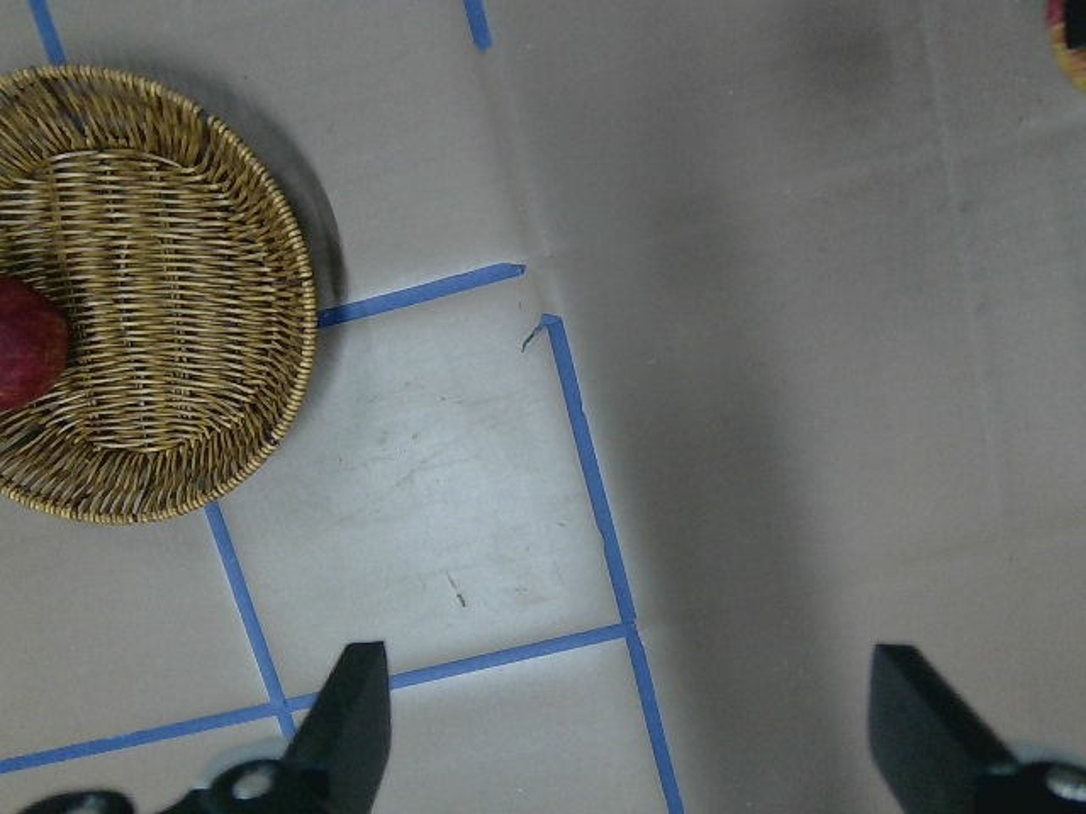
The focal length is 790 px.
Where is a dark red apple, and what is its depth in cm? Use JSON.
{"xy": [31, 323], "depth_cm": 43.0}
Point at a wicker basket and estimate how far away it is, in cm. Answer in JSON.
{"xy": [145, 219], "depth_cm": 45.5}
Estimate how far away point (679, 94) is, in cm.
43.9
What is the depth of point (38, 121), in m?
0.433
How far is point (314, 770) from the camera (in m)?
0.106
